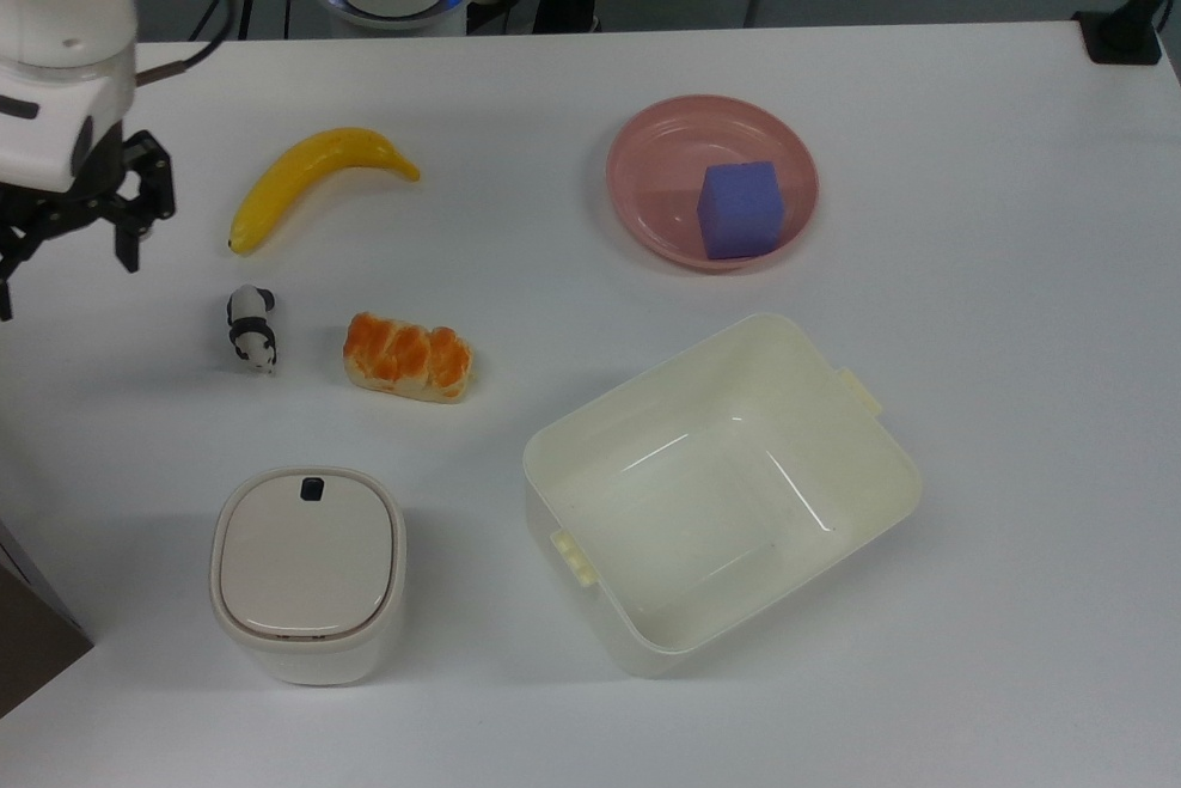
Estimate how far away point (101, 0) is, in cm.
52.1
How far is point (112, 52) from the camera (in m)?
0.552
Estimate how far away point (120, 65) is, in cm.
56.0
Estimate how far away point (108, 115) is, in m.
0.572
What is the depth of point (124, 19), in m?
0.548
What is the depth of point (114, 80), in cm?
56.1
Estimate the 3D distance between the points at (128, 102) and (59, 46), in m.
0.067
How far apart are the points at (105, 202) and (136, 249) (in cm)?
7.2
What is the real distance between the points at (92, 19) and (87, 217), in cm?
17.4
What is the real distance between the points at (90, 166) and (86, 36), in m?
0.093
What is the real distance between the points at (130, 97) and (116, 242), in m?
0.172
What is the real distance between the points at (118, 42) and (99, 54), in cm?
1.3
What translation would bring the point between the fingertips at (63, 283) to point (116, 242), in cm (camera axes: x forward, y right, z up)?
1.5, 3.1, 3.1
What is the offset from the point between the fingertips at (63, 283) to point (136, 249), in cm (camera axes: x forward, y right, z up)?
0.7, 4.8, 2.5
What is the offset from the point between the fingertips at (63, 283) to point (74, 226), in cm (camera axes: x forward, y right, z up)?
-5.3, 2.7, 2.9
